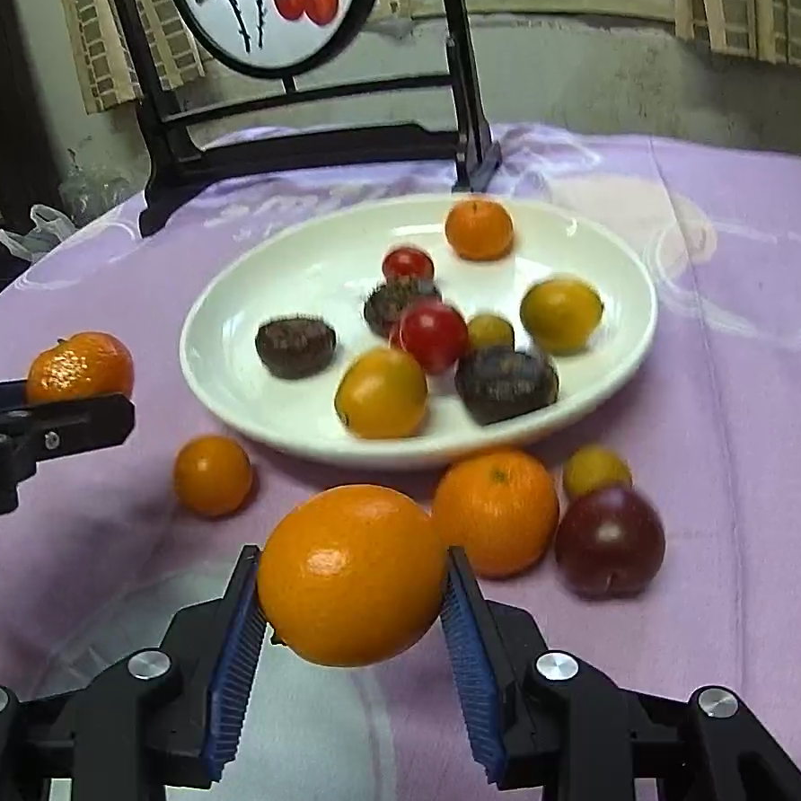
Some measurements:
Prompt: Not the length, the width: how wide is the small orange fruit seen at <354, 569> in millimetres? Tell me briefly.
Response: Around 37 mm, I'd say.

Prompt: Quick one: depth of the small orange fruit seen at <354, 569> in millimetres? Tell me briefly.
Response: 98 mm, roughly.

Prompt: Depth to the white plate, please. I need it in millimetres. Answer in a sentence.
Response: It's 372 mm away.

